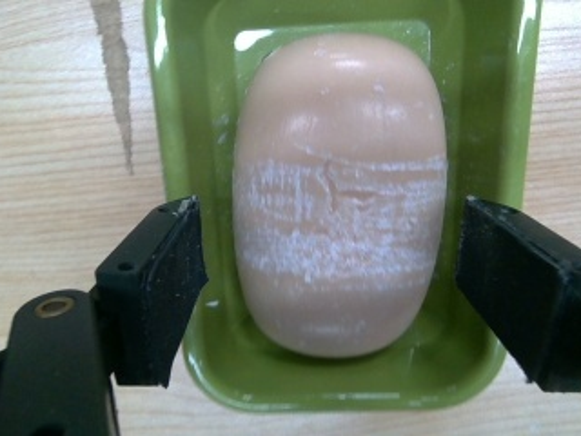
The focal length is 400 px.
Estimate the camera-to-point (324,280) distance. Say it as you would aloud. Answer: eighty-three millimetres
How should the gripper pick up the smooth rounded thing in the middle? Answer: Grip it gently but firmly by its sides, since its smooth surface could slip.
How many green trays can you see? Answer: There is one green tray.
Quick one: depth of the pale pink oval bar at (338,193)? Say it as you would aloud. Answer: seventy-seven millimetres
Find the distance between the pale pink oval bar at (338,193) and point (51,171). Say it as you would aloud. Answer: one hundred thirteen millimetres
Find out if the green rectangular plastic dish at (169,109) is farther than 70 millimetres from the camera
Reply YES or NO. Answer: YES
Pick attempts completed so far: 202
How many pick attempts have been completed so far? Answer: 202 pick attempts
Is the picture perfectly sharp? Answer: No, it looks a little soft and grainy, though the main things are still easy to make out.
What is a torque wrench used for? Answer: It tightens a bolt or nut to a specific, measured torque.
